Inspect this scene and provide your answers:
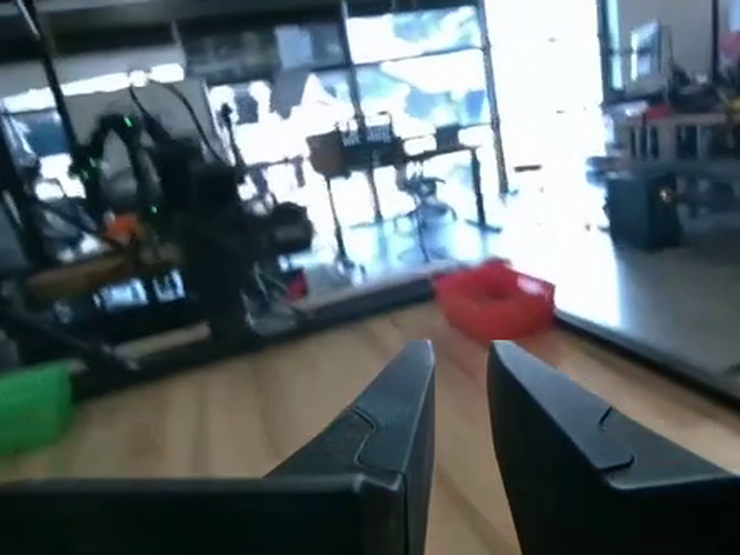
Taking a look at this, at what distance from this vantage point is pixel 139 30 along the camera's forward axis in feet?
13.448

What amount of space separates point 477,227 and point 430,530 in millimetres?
4075

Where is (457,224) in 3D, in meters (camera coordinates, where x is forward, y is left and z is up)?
(4.400, -0.719, 0.434)

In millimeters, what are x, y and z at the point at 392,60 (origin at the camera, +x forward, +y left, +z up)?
(4399, -190, 1748)

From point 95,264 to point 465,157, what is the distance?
3221 millimetres

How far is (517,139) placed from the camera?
15.145ft

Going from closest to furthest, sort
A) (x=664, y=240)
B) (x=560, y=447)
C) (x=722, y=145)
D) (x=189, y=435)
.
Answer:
(x=560, y=447) → (x=189, y=435) → (x=722, y=145) → (x=664, y=240)

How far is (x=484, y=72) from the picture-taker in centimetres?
448.9

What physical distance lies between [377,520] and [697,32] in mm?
4691

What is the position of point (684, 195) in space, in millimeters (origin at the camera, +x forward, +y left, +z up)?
(3473, -2114, 551)

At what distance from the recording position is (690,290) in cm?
270.5

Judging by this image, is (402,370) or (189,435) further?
(189,435)

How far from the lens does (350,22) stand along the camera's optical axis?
4.303 m

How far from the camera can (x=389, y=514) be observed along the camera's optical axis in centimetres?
4.2

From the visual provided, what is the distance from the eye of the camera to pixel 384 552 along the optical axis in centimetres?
4.1

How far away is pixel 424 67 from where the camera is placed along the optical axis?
4.428m

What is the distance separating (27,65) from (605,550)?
437.0cm

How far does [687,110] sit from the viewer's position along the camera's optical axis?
3.146 meters

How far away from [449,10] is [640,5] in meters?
1.479

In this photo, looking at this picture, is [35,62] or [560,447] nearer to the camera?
[560,447]

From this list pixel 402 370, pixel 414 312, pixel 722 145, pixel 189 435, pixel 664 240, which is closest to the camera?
pixel 402 370

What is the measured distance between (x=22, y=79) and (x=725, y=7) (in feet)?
15.320

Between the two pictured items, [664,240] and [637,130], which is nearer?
[664,240]
